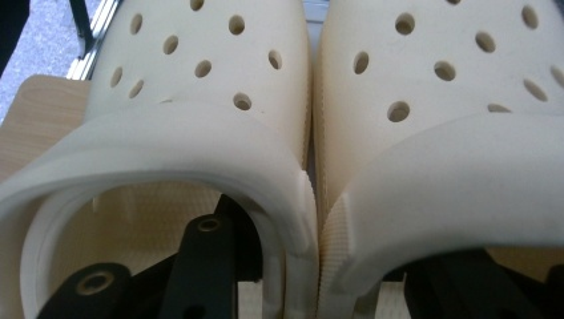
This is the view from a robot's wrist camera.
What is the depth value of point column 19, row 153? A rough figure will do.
Roughly 38 cm.
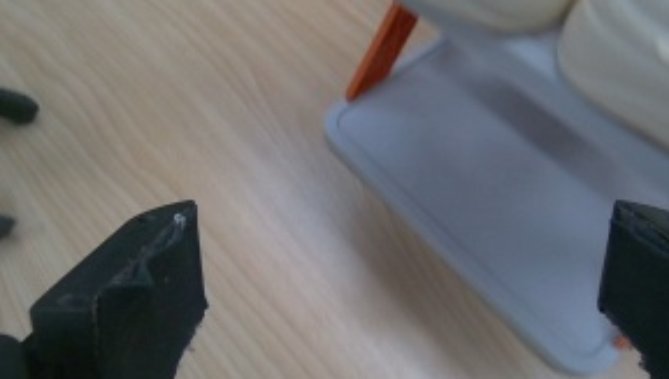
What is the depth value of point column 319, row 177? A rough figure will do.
Roughly 35 cm.
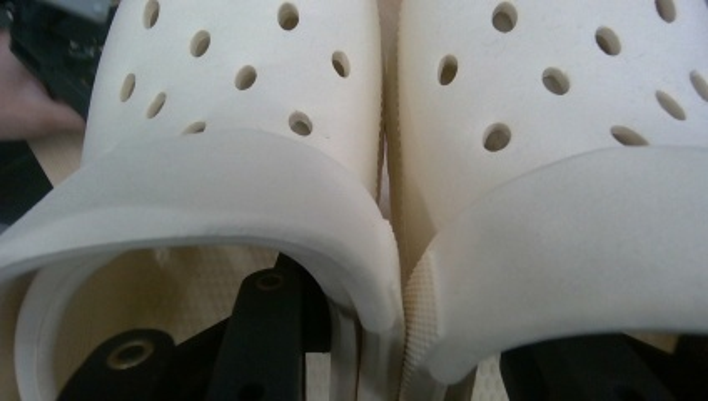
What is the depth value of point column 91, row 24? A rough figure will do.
Roughly 27 cm.
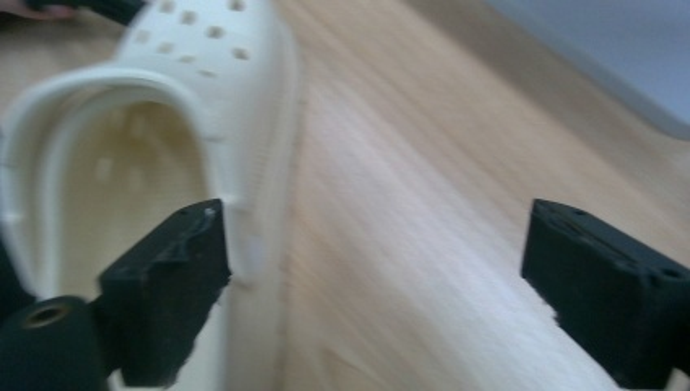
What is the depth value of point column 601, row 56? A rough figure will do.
Roughly 22 cm.
